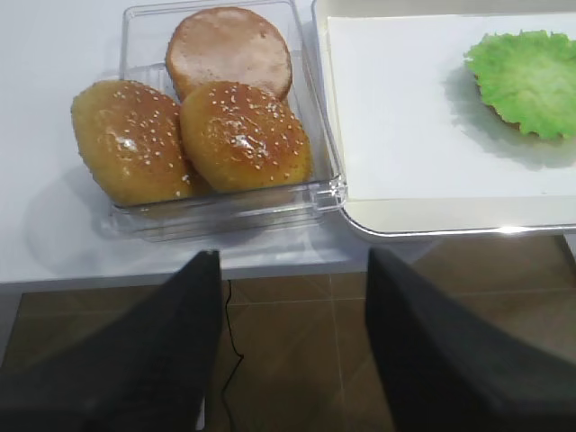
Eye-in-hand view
The spot at pixel (17, 322) and the frilly green lettuce leaf @ (526, 80) differ in depth, and the closer of them is the frilly green lettuce leaf @ (526, 80).
From the lens, the spot at pixel (41, 302) is about 108.8 cm away.
The distance between the camera and the spot at pixel (553, 300) comes out to 106.2 cm.
Measured point to point, the spot at pixel (41, 342) and the frilly green lettuce leaf @ (526, 80) are 110.4 cm apart.
Of the pair the spot at pixel (22, 238) and the spot at pixel (305, 318), the one farther out is the spot at pixel (305, 318).
